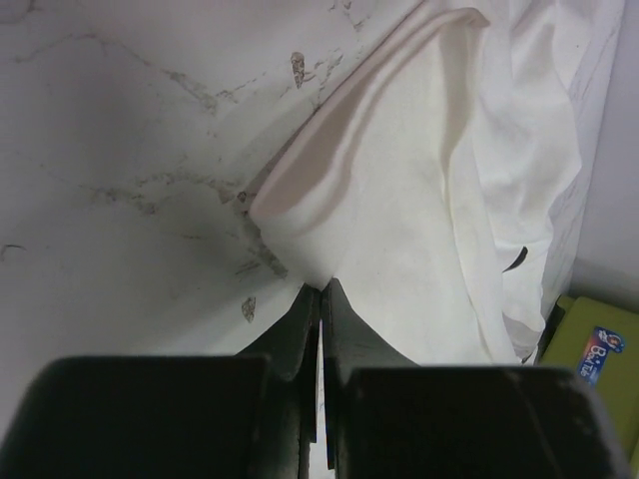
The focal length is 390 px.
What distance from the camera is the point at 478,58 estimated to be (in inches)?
7.20

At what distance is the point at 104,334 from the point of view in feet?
0.349

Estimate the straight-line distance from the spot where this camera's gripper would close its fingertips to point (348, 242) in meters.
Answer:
0.030

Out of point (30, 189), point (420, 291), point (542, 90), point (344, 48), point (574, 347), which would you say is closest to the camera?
point (30, 189)

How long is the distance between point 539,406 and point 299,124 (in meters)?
0.119

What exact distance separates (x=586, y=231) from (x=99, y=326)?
2.388 ft

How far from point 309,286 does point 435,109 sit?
0.363 feet

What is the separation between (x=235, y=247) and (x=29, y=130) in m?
0.064

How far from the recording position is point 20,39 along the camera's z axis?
0.076 meters

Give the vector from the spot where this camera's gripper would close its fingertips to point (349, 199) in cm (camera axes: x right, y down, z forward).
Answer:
(1.2, -3.6, 1.0)

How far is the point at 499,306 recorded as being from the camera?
1.008 ft

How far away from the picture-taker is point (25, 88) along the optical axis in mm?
79

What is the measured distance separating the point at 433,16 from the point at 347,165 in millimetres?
78

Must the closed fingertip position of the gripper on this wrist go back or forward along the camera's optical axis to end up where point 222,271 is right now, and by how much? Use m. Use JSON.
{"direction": "back", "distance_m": 0.019}

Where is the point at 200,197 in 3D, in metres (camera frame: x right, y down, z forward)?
(-0.037, -0.013, 0.116)

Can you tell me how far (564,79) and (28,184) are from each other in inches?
13.47

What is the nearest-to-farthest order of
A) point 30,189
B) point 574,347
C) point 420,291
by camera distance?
point 30,189 → point 420,291 → point 574,347

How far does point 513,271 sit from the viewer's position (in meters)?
0.321

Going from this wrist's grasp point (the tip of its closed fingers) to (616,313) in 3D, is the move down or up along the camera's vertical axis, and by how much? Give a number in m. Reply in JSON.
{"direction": "down", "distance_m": 0.102}

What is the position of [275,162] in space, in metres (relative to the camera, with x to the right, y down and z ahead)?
(-0.017, -0.027, 0.132)

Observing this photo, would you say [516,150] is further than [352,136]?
Yes

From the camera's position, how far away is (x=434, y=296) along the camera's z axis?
0.241m

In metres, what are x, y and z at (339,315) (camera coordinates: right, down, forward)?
(0.004, 0.020, 0.104)

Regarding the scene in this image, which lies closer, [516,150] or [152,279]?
[152,279]

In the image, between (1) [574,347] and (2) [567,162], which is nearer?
(2) [567,162]

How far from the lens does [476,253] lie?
25.4 centimetres

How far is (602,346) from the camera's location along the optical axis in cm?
60.8
